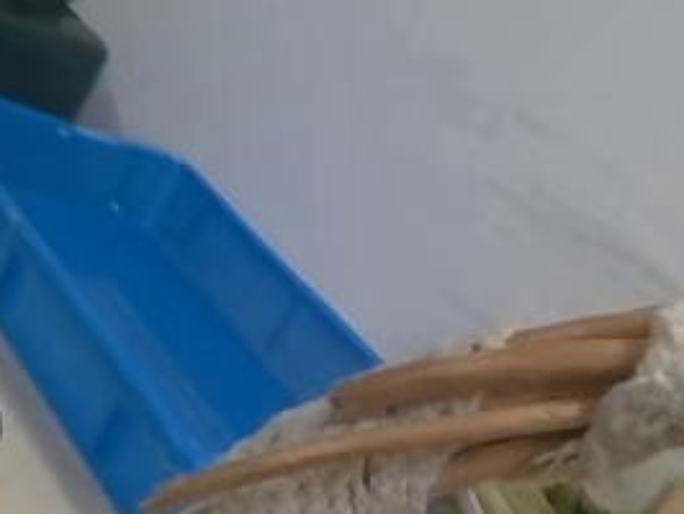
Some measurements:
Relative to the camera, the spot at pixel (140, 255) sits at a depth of 74.5 cm.
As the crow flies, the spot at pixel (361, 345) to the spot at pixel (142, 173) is 23.1 cm.
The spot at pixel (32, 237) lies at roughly 51.5 cm from the camera.
